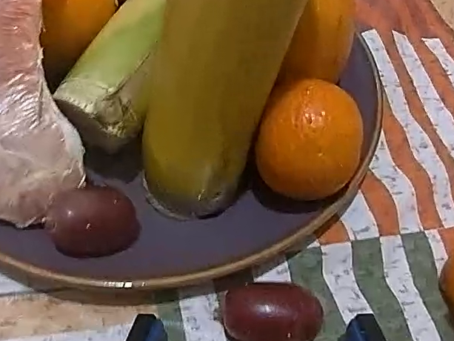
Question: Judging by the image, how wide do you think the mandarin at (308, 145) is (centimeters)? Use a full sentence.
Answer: A grasp on the mandarin at (308, 145) requires a jaw opening of about 3.2cm.

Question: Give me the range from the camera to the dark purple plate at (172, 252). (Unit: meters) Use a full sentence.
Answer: The range from the camera to the dark purple plate at (172, 252) is 0.132m.

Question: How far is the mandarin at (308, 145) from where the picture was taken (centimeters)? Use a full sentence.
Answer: From the viewpoint of this photo, the mandarin at (308, 145) is 12.9cm away.

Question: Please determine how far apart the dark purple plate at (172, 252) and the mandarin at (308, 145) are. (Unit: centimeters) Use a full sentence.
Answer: As the crow flies, the dark purple plate at (172, 252) to the mandarin at (308, 145) is 5.0cm.

